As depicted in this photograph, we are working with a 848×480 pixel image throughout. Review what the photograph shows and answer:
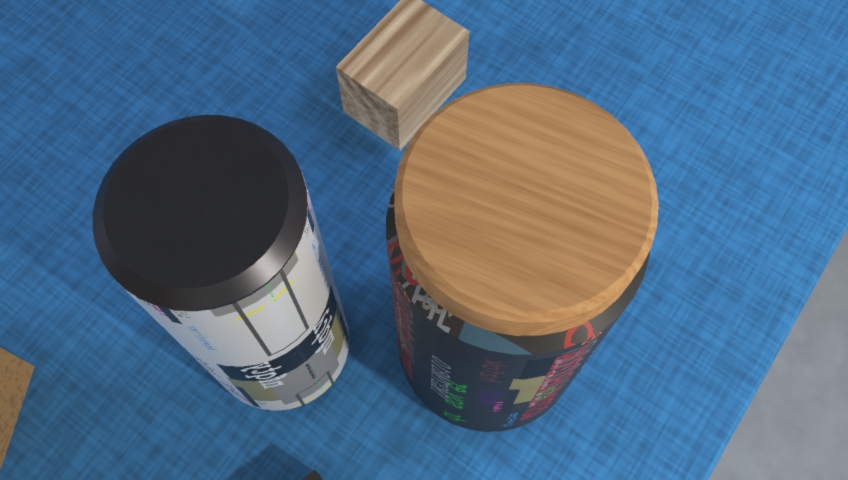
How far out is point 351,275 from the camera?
340 millimetres

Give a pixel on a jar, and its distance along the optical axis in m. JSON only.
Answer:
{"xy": [514, 249], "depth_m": 0.194}

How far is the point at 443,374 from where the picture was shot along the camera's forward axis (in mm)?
249

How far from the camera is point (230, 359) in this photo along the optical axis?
243 mm

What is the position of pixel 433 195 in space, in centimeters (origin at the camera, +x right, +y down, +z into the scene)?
(0.2, -1.1, 19.9)

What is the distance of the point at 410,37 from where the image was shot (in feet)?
1.121

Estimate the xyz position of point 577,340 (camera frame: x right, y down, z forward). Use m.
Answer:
(0.038, 0.025, 0.206)

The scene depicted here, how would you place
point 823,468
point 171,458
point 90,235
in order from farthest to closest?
point 823,468, point 90,235, point 171,458

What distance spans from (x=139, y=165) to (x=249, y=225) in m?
0.033

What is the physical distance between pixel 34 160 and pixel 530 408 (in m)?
0.235

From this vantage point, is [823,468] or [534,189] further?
[823,468]

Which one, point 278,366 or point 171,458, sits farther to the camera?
point 171,458

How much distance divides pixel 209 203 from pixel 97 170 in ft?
0.581

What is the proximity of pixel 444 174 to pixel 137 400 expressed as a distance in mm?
182

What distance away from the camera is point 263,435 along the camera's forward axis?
31.6 centimetres

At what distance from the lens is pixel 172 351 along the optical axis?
0.328 m

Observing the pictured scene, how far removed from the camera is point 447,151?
0.668 feet

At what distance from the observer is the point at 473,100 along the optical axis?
0.209m
